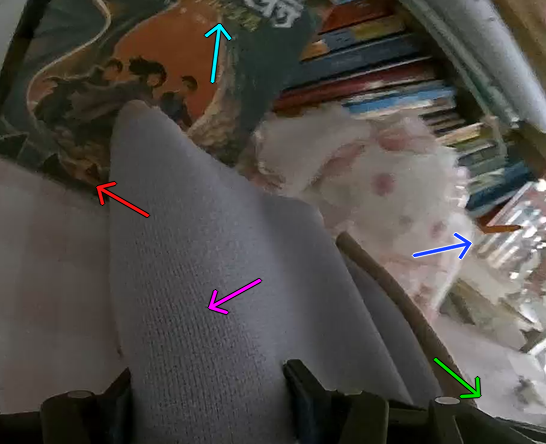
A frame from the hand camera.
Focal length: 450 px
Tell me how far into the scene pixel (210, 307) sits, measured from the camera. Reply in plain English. Depth: 133 millimetres.
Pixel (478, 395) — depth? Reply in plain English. Depth: 482 millimetres.
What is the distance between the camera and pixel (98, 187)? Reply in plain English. The depth is 300 millimetres.
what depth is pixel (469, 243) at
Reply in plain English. The depth is 406 millimetres.
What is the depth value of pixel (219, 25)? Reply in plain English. Estimated at 272 millimetres.
